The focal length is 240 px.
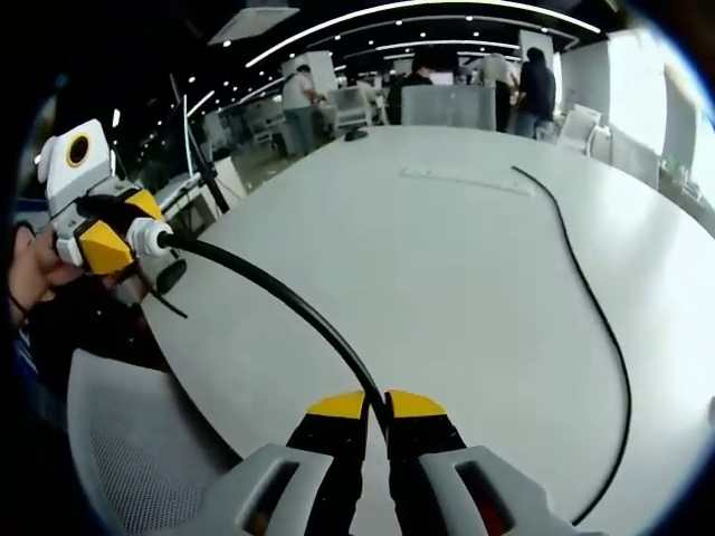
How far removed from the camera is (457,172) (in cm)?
48.2

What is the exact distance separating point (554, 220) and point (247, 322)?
1.703ft

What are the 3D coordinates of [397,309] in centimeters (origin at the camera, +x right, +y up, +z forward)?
(3.2, -3.5, 25.9)

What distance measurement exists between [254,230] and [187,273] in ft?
0.610

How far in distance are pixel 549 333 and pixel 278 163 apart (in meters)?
4.152

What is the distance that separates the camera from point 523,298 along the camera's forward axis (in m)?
0.232

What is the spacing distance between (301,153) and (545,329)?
13.051 feet

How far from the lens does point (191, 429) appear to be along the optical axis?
0.186 meters

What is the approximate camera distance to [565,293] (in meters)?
0.220

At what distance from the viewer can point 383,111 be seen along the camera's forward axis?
8.719 feet

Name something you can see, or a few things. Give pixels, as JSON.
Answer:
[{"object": "cable", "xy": [303, 309]}]

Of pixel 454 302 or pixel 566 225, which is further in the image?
pixel 566 225

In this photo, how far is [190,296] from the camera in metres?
0.350

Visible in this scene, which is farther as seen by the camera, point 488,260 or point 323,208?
point 323,208

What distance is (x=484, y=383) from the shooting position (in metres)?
0.182

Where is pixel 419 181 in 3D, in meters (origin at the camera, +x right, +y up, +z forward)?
(0.111, 0.208, 0.473)

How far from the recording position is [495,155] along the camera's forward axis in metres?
0.545

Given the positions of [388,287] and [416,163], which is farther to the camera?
[416,163]
